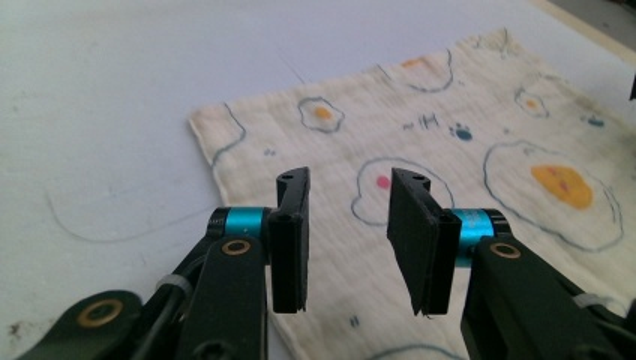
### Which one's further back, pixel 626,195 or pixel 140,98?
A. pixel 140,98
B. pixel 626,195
B

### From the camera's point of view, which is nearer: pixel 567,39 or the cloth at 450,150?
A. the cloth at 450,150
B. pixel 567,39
A

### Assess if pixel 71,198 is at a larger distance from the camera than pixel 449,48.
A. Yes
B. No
B

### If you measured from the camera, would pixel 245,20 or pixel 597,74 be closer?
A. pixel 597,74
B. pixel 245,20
B

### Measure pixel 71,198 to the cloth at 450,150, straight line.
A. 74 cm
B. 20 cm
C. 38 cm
B

